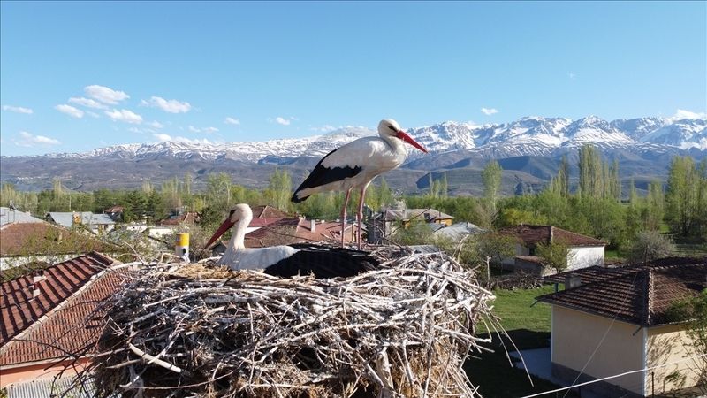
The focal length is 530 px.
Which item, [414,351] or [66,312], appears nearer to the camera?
[414,351]

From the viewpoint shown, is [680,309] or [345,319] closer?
[345,319]

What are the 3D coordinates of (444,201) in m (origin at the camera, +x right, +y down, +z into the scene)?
(13.81, 0.33, 79.50)

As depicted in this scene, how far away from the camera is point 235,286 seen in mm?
3520

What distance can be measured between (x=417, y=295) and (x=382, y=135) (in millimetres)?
2442

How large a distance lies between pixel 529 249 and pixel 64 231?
32.4 metres

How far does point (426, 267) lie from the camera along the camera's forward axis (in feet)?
14.0

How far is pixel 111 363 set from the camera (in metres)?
3.37

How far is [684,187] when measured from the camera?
175 feet

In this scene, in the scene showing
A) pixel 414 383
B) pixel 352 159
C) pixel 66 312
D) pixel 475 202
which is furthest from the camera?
pixel 475 202

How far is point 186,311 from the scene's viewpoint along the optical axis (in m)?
3.27

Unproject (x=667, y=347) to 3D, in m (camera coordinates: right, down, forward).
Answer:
(9.11, 4.29, 15.27)

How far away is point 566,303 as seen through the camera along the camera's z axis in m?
17.0

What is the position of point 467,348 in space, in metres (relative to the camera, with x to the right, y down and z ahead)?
(0.82, 1.07, 3.78)

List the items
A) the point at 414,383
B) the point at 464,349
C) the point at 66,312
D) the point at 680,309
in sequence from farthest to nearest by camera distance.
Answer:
the point at 680,309, the point at 66,312, the point at 464,349, the point at 414,383

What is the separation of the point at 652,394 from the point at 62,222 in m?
53.6

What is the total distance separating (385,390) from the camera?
10.7 ft

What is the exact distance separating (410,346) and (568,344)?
1598cm

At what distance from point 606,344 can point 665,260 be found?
7230mm

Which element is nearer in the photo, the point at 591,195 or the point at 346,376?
the point at 346,376

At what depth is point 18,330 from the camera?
11438 millimetres

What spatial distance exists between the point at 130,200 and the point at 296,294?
70.9m

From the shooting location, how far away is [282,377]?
3.12 meters
